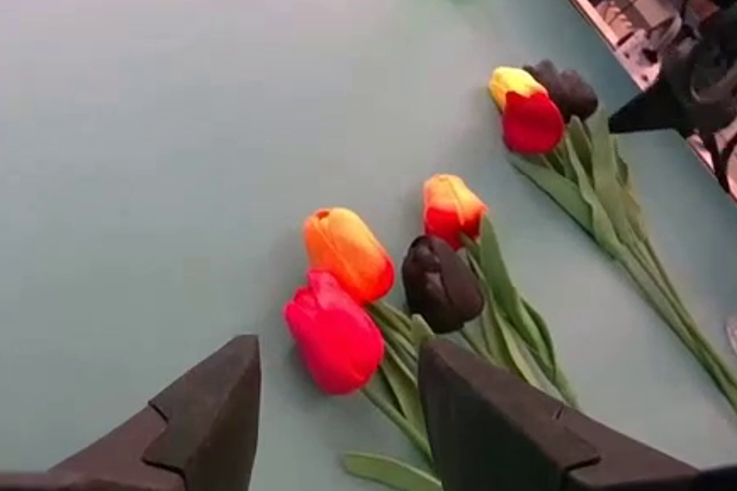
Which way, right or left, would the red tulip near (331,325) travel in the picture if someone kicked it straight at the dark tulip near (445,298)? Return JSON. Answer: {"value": "right"}
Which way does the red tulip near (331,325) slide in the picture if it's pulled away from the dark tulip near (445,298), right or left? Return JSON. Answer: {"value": "left"}
